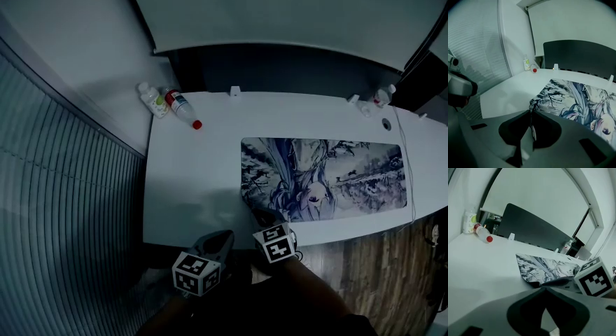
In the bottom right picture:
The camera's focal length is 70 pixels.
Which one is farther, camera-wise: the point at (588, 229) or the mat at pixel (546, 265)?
point at (588, 229)
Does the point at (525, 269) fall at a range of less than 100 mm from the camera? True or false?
False.
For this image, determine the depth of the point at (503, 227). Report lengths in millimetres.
480
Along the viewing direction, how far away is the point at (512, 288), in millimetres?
205
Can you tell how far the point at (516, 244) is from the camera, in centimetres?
52.8
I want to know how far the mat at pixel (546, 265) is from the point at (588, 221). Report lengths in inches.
57.4
